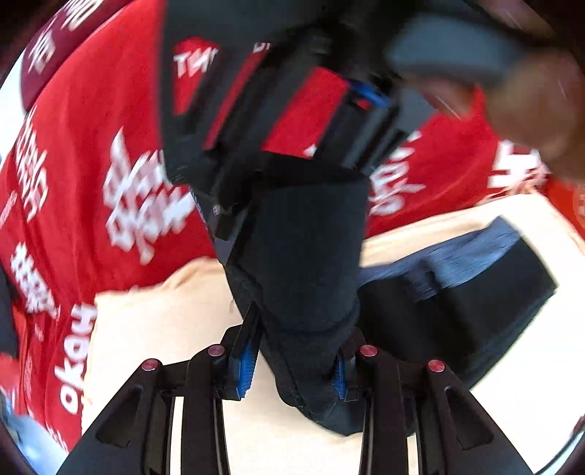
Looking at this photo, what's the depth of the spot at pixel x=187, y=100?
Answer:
roughly 22.7 centimeters
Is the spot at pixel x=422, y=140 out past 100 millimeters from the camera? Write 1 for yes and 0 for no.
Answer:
1
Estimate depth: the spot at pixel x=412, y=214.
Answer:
roughly 31.3 centimeters
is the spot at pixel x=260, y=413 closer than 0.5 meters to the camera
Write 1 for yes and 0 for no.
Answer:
1
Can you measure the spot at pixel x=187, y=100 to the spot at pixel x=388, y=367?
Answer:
roughly 33.9 centimeters
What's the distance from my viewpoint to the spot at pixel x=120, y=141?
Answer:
roughly 23.1 centimeters
